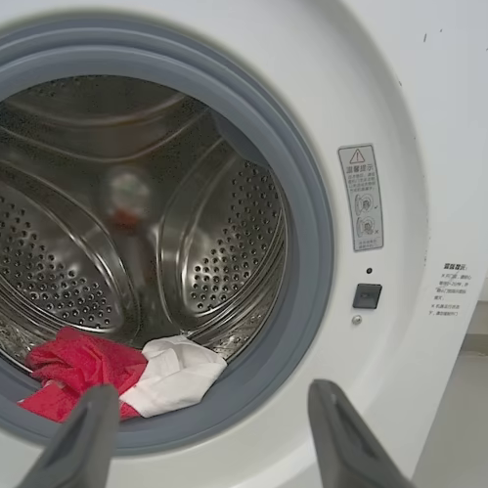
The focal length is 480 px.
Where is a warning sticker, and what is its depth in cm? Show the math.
Location: (360, 173)
Opposite edges: (355, 146), (371, 248)
Span in the image = sqrt((371 - 355)**2 + (248 - 146)**2) = 103 px
Physical span ~ 7.8 cm
Depth = focal length * physical span / span in the image = 480 * 7.8 / 103 = 36.3 cm
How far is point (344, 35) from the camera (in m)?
0.292
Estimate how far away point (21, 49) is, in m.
0.272
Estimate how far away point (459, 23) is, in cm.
29.2
